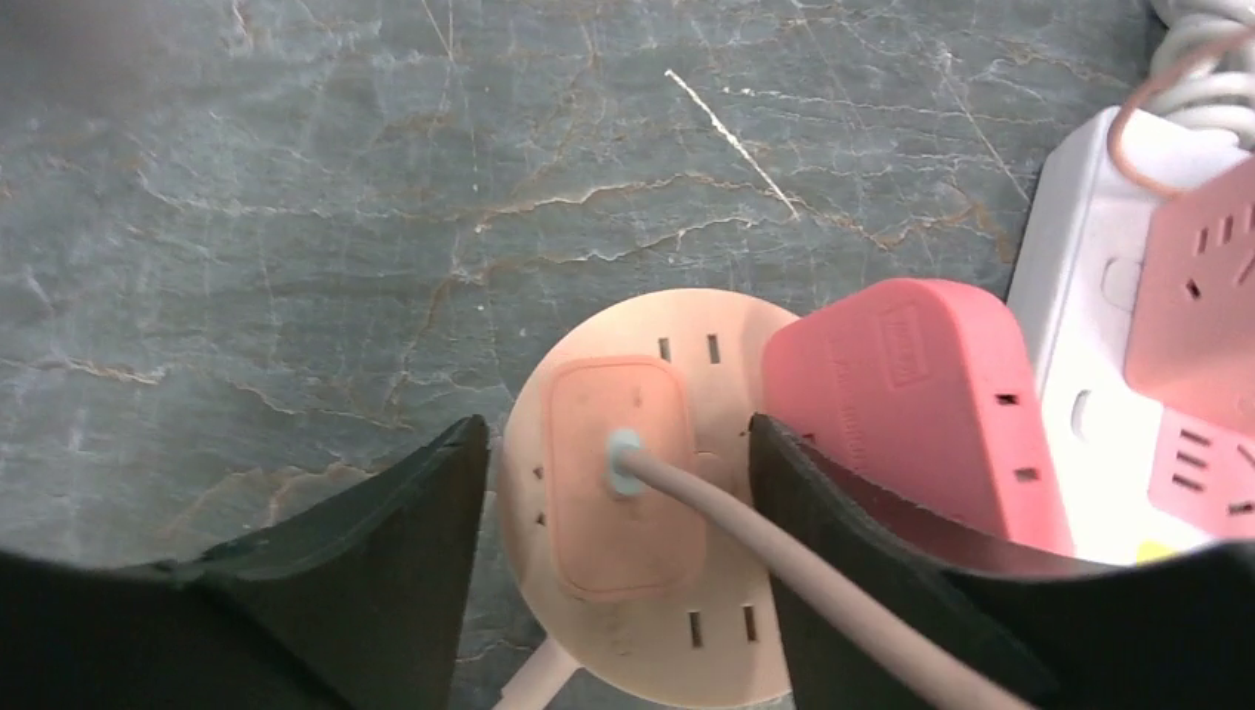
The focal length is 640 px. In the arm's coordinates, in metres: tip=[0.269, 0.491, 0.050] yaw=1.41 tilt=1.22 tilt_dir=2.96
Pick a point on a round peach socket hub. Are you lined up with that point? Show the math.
Round peach socket hub: at (637, 333)
Going straight down, the gripper lands at: (619, 430)
Error right in the picture ≈ 0.004 m
Error up in the picture ≈ 0.018 m
Picture right, in the arm's axes = (cos(yaw), sin(yaw)) = (cos(1.41), sin(1.41)) = (0.160, 0.987)
Picture up, in the arm's axes = (-sin(yaw), cos(yaw)) = (-0.987, 0.160)
Move = error right * picture right + error up * picture up = 0.004 * (0.160, 0.987) + 0.018 * (-0.987, 0.160) = (-0.017, 0.007) m
Target = tip + move = (0.269, 0.491) + (-0.017, 0.007) = (0.252, 0.498) m
Length of the move = sqrt((-0.017)^2 + 0.007^2) = 0.018 m
Lined up (within 0.02 m)? 0.018 < 0.02, so yes
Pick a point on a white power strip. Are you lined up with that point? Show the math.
White power strip: at (1081, 296)
Going straight down, the gripper lands at: (619, 430)
Error right in the picture ≈ 0.127 m
Error up in the picture ≈ 0.040 m
Picture right, in the arm's axes = (cos(yaw), sin(yaw)) = (cos(1.41), sin(1.41)) = (0.160, 0.987)
Picture up, in the arm's axes = (-sin(yaw), cos(yaw)) = (-0.987, 0.160)
Move = error right * picture right + error up * picture up = 0.127 * (0.160, 0.987) + 0.040 * (-0.987, 0.160) = (-0.019, 0.132) m
Target = tip + move = (0.269, 0.491) + (-0.019, 0.132) = (0.250, 0.623) m
Length of the move = sqrt((-0.019)^2 + 0.132^2) = 0.133 m
Lined up (within 0.02 m)? 0.133 >= 0.02, so no
